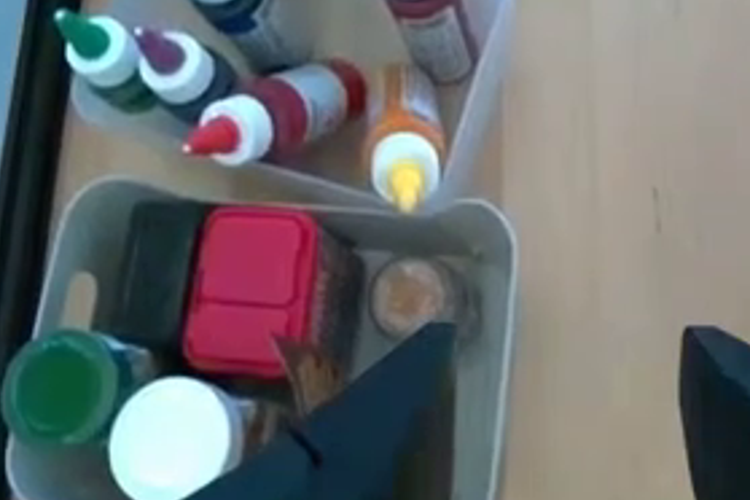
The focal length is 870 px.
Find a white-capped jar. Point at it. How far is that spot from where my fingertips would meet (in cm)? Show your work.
Where the fingertips would meet: at (566, 363), depth ~ 11.0 cm
White-capped jar: at (176, 442), depth ~ 30.1 cm
Ahead = object depth - fingertip depth = 30.1 - 11.0 = 19.1 cm
Right of the fingertips ~ -11.8 cm
Down from the fingertips ~ 6.1 cm
Distance = sqrt(ahead**2 + right**2 + down**2) = sqrt(19.1**2 + (-11.8)**2 + 6.1**2) = 23.3 cm
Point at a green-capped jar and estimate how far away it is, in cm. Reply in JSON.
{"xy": [65, 380], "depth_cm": 31.4}
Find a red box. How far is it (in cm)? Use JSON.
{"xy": [254, 291], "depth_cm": 34.3}
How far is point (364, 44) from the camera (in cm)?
45.1
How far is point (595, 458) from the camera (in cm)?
39.0
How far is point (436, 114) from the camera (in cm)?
40.4
